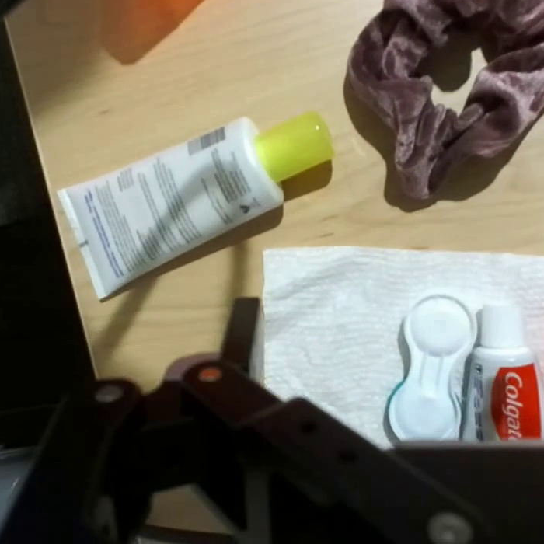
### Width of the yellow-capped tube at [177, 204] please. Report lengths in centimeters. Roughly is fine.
4 cm

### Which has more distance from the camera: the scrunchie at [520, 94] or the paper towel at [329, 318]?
The paper towel

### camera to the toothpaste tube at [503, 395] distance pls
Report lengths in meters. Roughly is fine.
0.23 m

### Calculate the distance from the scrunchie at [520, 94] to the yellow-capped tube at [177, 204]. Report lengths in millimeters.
144 mm

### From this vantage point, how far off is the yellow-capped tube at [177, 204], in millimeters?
240 mm

